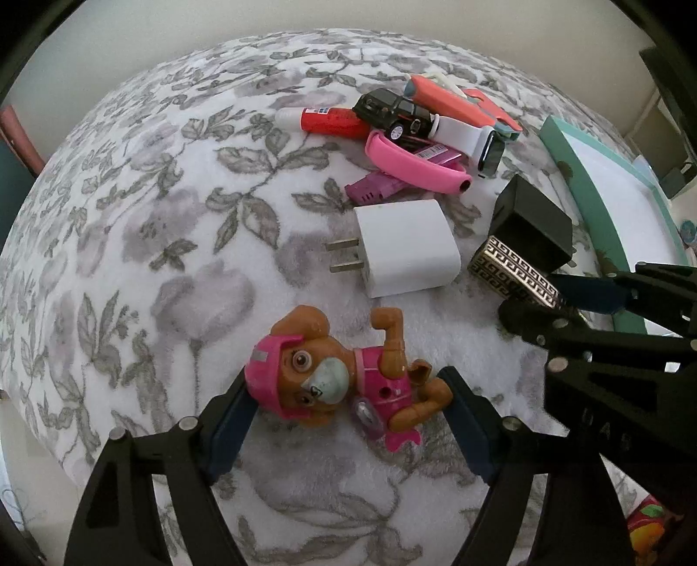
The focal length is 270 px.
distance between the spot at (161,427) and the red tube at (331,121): 21.9 cm
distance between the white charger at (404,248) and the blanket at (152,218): 17.3 cm
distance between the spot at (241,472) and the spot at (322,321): 8.5 cm
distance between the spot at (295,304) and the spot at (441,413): 8.8 cm
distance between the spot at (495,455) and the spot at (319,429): 7.5 cm
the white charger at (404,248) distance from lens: 11.2 cm
